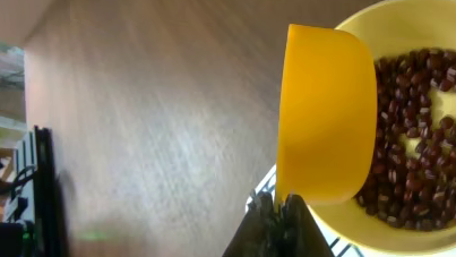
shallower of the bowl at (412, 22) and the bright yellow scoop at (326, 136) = The bright yellow scoop
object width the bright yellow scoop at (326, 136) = 0.030 m
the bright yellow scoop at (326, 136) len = 0.056 m
